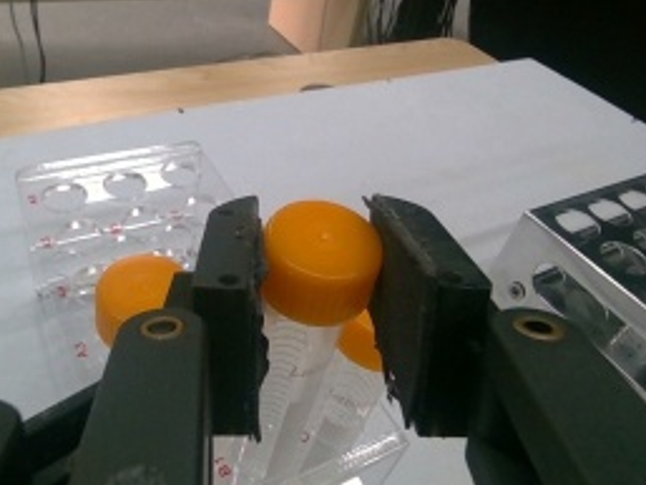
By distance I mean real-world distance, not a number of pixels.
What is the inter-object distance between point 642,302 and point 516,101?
0.331m

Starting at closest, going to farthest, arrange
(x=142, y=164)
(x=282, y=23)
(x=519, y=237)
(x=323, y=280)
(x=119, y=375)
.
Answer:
1. (x=119, y=375)
2. (x=323, y=280)
3. (x=142, y=164)
4. (x=519, y=237)
5. (x=282, y=23)

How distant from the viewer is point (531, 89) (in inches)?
21.31

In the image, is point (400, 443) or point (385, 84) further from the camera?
point (385, 84)

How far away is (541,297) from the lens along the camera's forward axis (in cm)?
25.6

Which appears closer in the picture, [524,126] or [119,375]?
[119,375]

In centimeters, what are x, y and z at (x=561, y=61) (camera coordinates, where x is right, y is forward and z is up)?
(51.2, 123.9, 39.3)

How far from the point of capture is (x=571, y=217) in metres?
0.254

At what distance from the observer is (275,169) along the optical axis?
0.359 m

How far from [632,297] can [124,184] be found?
0.660 feet

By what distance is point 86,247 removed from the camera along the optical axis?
18.3 cm

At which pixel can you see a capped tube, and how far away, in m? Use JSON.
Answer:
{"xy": [320, 265], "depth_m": 0.093}

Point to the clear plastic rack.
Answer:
(104, 204)

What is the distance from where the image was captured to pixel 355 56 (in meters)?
0.565

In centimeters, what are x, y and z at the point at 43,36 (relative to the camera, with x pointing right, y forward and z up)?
(-100.2, 183.6, 74.4)

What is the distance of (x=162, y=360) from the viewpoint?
0.206ft

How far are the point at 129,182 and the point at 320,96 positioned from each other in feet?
0.863

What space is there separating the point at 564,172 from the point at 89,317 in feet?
1.236

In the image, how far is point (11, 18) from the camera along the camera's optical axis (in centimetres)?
134.9
